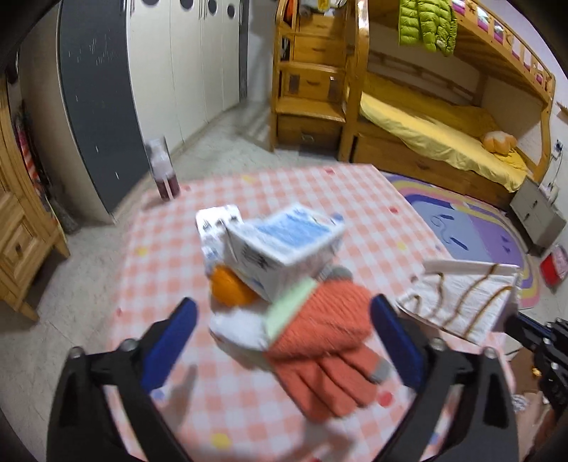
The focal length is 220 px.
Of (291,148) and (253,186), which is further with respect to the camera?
(291,148)

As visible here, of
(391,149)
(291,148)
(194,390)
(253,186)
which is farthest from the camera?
(291,148)

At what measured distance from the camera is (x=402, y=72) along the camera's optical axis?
1.62 metres

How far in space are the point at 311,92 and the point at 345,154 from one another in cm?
51.9

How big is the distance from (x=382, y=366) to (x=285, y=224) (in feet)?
0.50

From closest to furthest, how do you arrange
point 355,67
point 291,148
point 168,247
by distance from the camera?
point 168,247 < point 355,67 < point 291,148

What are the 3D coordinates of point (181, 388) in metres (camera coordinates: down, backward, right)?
(0.124, -0.138, -0.085)

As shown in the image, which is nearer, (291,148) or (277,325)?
(277,325)

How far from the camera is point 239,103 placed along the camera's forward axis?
201.6cm

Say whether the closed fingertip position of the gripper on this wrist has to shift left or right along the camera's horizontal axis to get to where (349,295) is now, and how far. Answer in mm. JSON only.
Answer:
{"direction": "right", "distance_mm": 55}

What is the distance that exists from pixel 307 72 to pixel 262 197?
53.18 inches

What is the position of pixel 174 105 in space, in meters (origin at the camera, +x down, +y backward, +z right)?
(-0.823, -1.030, -0.667)

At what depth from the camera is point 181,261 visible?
0.738 feet

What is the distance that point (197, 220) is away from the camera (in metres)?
0.26

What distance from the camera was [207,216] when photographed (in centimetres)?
26.6

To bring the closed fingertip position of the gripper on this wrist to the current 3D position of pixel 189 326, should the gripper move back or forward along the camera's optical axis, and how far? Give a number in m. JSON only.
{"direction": "back", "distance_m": 0.033}

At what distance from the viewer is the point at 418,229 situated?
10.93 inches

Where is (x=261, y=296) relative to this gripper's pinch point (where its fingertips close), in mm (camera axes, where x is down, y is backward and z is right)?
(9, -34, -16)

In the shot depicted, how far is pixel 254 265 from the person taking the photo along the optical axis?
16.0 centimetres

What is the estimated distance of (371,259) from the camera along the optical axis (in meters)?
0.24

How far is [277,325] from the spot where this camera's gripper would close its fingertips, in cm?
2.5

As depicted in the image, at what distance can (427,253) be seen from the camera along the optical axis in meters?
0.25

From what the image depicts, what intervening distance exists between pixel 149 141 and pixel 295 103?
4.088 feet

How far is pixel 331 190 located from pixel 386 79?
2.30 meters

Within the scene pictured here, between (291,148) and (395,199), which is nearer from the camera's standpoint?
(395,199)

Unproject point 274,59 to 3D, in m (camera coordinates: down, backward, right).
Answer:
(-0.943, -0.855, -0.044)

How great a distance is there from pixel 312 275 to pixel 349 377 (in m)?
0.10
